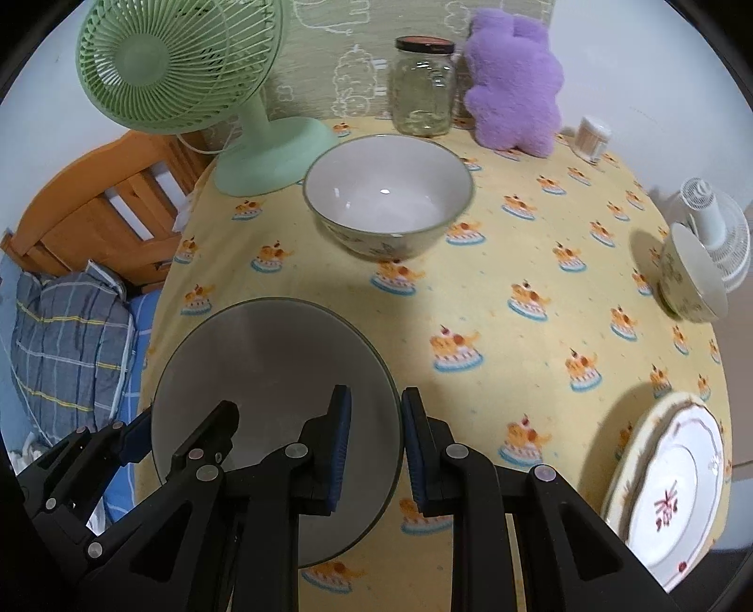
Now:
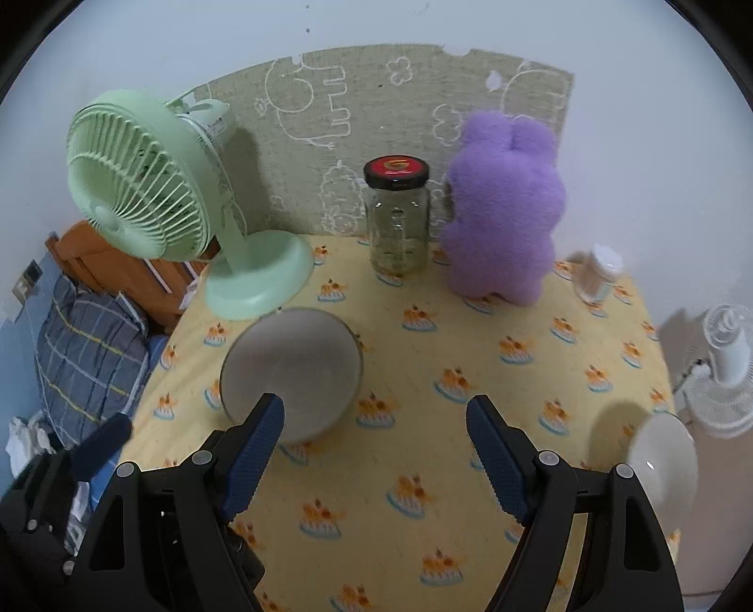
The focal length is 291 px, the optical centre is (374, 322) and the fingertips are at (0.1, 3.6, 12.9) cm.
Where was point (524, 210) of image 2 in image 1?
[538, 74]
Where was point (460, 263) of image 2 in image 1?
[488, 117]
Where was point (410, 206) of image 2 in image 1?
[444, 68]
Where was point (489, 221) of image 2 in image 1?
[511, 81]
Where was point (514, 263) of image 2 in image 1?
[536, 115]
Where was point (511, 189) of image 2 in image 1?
[525, 59]
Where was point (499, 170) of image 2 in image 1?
[512, 46]
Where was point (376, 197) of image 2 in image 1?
[414, 60]
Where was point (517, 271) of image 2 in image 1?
[539, 122]
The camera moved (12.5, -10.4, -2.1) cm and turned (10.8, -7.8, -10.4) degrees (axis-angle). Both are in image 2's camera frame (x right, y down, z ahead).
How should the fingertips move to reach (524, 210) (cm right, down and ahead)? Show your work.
Same point in image 1: (538, 74)
Lens distortion: too large to triangulate
Depth by eye ≈ 25.1 cm
Right of the camera ≈ 15.3 cm
Down from the camera ≈ -11.5 cm
From the fingertips = (right, down, depth) − fingertips = (15.3, -11.5, 25.1) − (0.1, 3.6, 12.9) = (15.2, -15.1, 12.2) cm
Would closing now pinch that exact spot? no
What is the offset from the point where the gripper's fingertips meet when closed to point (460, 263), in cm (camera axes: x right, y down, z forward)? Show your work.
Same point in image 1: (488, 117)
Lens distortion: too large to triangulate
Depth by eye ≈ 31.4 cm
Right of the camera ≈ 9.7 cm
Down from the camera ≈ -6.7 cm
From the fingertips = (right, down, depth) − fingertips = (9.7, -6.7, 31.4) − (0.1, 3.6, 12.9) = (9.6, -10.3, 18.5) cm
Would closing now pinch that exact spot? no
